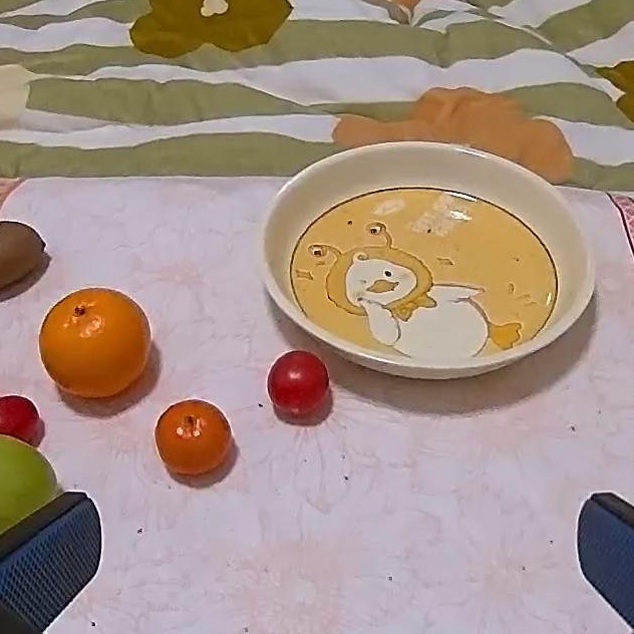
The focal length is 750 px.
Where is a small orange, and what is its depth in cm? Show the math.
Location: (96, 333)
Edge pixels: (94, 288), (94, 397)
Apparent span = 397 - 288 = 109 px
Actual span ≈ 5.7 cm
Distance from the camera = focal length * actual span / apparent span = 750 * 5.7 / 109 = 39.2 cm
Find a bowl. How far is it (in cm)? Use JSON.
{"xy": [430, 260], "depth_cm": 45.6}
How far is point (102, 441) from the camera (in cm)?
37.3
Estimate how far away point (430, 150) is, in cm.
49.3
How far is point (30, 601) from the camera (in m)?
0.10
